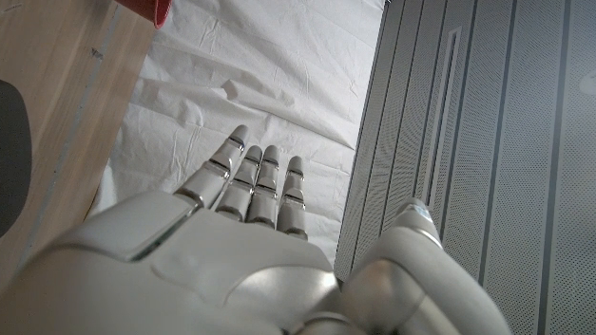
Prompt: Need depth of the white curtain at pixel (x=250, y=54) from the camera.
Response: 801mm

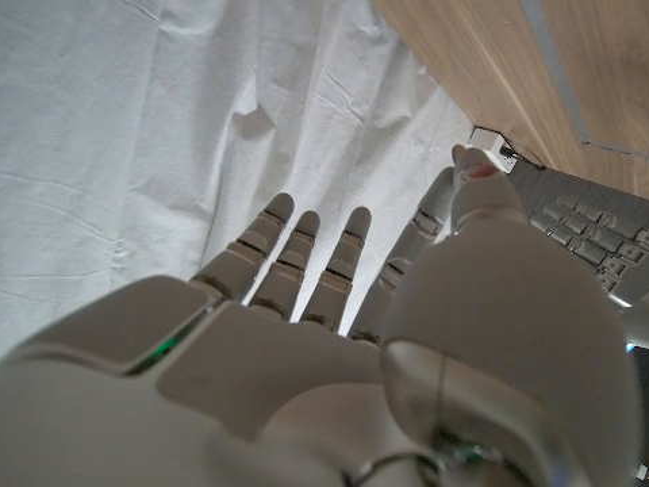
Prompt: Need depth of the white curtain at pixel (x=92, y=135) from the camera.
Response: 418mm

